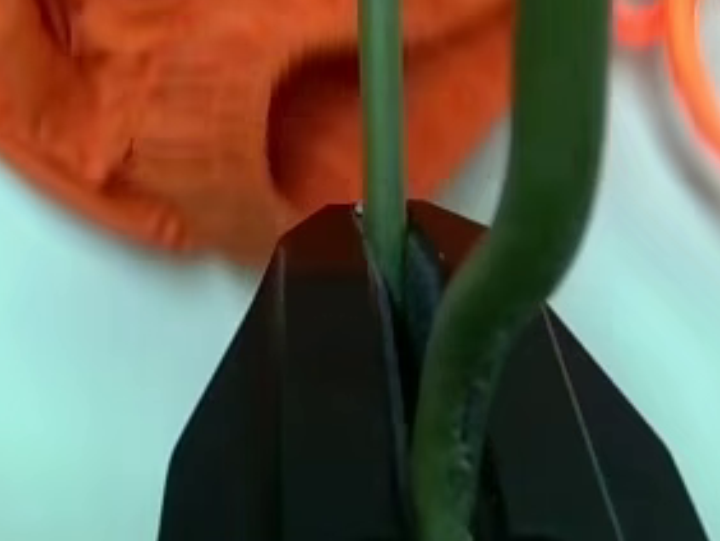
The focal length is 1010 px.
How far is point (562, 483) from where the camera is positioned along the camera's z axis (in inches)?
2.55

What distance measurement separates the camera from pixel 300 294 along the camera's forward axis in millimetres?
77

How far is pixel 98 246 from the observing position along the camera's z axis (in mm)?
140

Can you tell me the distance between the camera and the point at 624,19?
14.9 cm

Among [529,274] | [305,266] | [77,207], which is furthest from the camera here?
[77,207]

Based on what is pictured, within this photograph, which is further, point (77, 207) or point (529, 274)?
point (77, 207)

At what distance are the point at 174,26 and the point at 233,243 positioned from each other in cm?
3.1

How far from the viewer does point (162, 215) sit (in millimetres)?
138

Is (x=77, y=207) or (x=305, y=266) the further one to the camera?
(x=77, y=207)

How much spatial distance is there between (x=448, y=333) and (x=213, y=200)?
0.079 m

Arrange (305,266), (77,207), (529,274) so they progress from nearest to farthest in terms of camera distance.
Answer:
(529,274) → (305,266) → (77,207)

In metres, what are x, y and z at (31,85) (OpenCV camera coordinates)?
(-0.046, -0.026, 0.138)

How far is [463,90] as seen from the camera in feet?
0.472

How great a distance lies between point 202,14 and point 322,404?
0.275 feet

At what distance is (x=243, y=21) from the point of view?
13.5 cm

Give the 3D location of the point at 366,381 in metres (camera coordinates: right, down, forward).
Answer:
(0.000, 0.007, 0.070)

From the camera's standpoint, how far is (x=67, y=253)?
140 millimetres

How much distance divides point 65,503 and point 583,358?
0.090m

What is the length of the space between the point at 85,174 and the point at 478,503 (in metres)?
0.090

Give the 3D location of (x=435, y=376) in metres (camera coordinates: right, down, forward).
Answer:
(0.005, 0.006, 0.065)

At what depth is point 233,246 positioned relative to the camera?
0.454 ft
